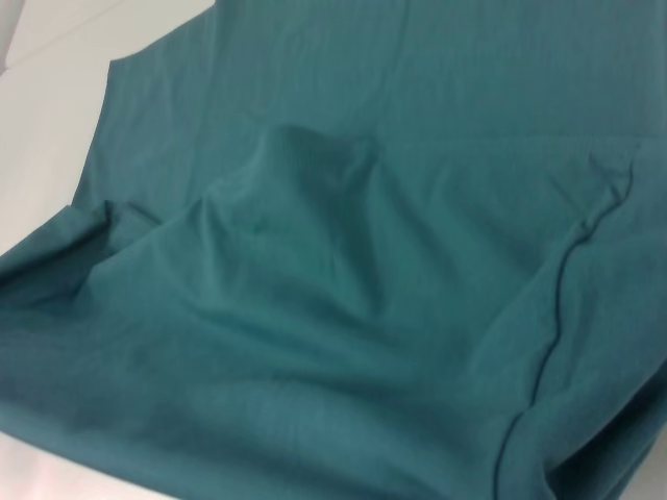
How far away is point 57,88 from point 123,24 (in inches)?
5.15

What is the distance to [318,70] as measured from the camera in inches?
17.20

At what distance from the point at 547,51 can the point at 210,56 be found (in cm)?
31.2

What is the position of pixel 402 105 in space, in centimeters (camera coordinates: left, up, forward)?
(-3.7, 8.6, 37.2)

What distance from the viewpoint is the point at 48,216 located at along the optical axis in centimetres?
65.1

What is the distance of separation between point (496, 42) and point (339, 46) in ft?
0.410

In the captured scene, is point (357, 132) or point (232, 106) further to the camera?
point (232, 106)

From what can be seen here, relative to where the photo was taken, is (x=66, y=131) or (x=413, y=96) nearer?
(x=413, y=96)

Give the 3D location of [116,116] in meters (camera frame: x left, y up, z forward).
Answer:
(0.218, 0.133, 0.621)

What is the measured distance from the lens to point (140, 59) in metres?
0.628

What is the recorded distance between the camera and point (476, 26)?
35.4 centimetres

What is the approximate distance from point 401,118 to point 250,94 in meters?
0.160

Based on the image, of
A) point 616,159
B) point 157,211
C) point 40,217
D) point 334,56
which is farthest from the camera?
point 40,217

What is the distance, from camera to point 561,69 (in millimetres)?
313

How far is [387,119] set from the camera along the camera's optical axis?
0.376 metres

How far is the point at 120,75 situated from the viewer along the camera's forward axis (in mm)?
646

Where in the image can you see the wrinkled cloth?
(344,313)

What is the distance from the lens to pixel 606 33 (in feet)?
0.992
